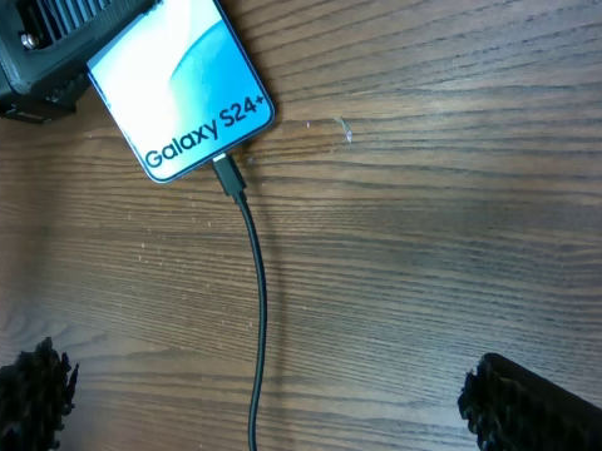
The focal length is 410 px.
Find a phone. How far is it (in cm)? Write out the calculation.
Location: (183, 93)
Edges: (116, 121), (242, 48)
Apparent size = √((242 − 116)² + (121 − 48)²) = 146 px
True size ≈ 7.6 cm
Depth = focal length × true size / apparent size = 410 × 7.6 / 146 = 21.3 cm
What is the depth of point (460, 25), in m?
0.175
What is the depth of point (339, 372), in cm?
24.2
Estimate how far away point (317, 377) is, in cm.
25.0
